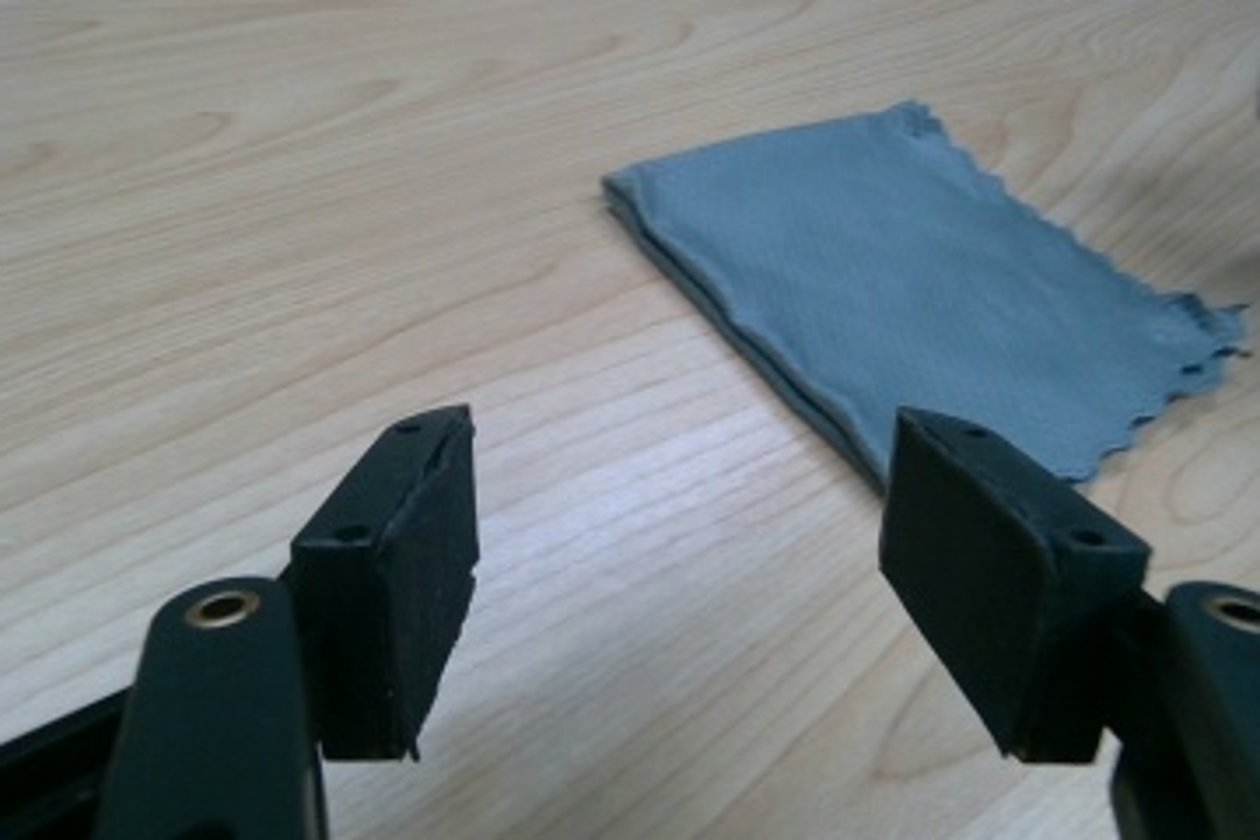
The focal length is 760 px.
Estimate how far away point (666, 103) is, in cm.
24.7
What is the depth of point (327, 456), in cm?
14.6
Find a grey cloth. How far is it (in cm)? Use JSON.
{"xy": [890, 285], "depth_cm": 20.2}
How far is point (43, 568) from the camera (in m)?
0.12
